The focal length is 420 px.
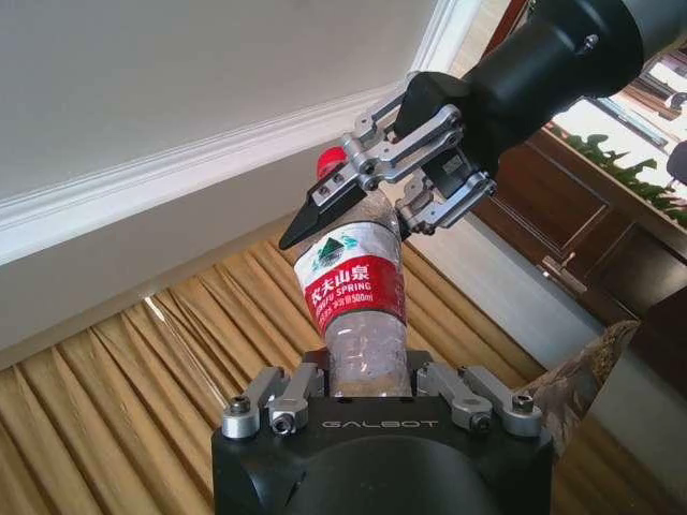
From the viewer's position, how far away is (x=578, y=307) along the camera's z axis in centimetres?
203.1

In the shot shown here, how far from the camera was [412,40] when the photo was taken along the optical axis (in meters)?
2.633

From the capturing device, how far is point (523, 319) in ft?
7.601

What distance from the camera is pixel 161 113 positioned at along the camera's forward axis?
176.2 centimetres

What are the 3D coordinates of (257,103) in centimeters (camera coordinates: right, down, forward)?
(-44.3, -80.7, 212.0)

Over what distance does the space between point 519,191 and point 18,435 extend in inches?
105.99

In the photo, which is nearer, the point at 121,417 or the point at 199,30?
the point at 199,30

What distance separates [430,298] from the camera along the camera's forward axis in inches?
116.85

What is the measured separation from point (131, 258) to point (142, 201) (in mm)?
335

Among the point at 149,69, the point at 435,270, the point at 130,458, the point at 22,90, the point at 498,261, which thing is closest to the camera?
the point at 22,90

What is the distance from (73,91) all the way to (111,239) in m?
0.597

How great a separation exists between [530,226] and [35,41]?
7.009ft

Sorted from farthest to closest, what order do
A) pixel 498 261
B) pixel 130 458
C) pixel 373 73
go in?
pixel 373 73 > pixel 498 261 > pixel 130 458

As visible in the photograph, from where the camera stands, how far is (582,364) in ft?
4.023

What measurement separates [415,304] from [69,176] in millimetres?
2103

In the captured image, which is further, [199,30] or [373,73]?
[373,73]

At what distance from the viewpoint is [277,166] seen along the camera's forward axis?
223.4 centimetres

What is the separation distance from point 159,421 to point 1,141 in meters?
1.367

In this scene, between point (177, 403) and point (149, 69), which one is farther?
point (177, 403)

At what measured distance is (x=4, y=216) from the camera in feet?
5.118

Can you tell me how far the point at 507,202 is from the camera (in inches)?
87.80

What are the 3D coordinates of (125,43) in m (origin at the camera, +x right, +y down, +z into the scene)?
(-0.749, -0.750, 1.425)

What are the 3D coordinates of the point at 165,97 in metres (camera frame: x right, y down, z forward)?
(-0.731, -0.680, 1.712)
